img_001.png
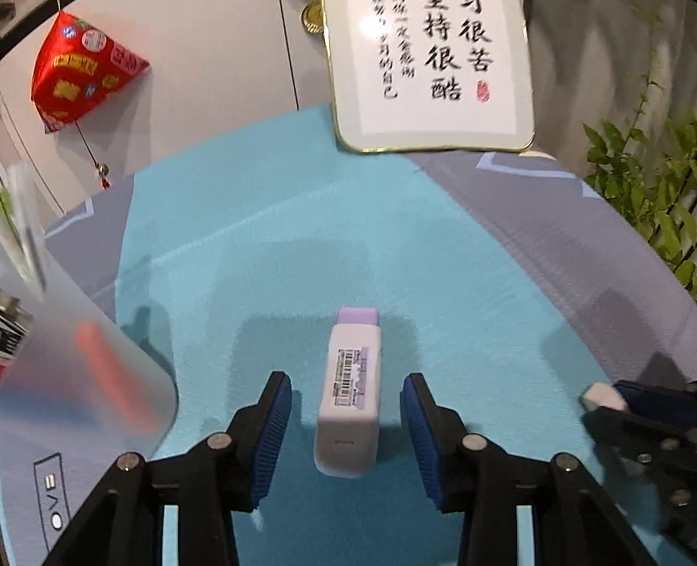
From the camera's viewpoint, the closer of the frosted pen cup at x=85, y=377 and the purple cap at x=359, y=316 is the frosted pen cup.
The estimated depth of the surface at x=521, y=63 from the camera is 0.215 m.
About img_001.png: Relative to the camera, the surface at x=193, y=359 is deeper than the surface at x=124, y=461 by 0.094 m.
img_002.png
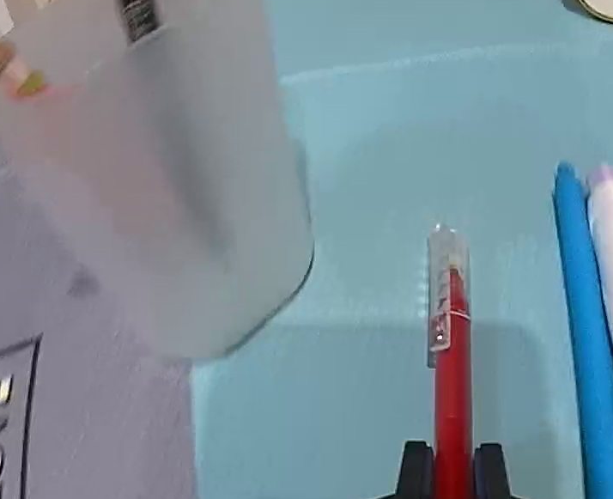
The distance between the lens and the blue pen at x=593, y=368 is 0.118 m.
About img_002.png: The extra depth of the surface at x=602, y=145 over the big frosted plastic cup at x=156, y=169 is 0.078 m.
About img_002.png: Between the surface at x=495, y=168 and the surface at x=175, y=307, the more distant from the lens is the surface at x=495, y=168.
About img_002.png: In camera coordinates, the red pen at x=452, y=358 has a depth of 0.128 m.
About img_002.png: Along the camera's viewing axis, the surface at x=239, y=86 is 0.109 m out.
